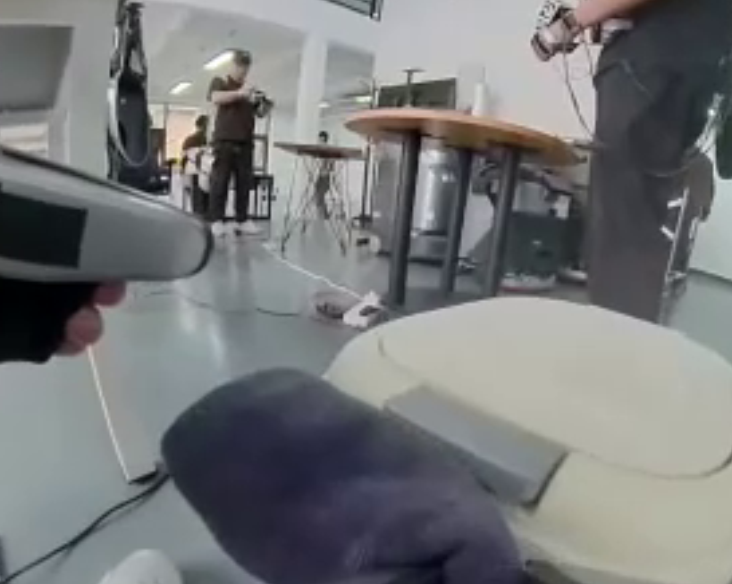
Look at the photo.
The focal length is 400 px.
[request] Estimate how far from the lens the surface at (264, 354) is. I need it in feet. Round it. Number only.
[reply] 4
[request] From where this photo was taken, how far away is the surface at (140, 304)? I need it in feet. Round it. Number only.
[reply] 5
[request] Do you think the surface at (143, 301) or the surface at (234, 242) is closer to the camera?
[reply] surface at (143, 301)
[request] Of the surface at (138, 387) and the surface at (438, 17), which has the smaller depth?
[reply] surface at (138, 387)
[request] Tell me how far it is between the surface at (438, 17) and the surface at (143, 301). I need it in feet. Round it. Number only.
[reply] 15
